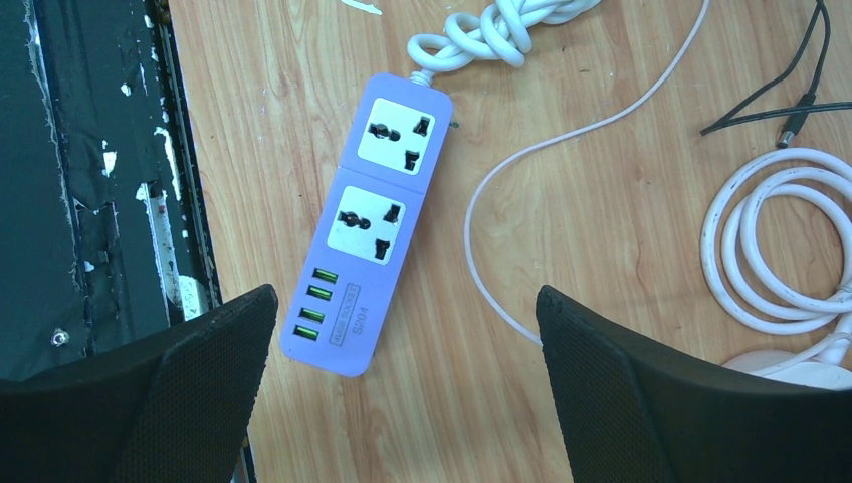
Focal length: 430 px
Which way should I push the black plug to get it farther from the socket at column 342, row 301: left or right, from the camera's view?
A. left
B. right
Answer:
B
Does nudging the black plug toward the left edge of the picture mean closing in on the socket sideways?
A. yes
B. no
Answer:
A
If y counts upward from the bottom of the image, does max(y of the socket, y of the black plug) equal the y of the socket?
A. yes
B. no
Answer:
B
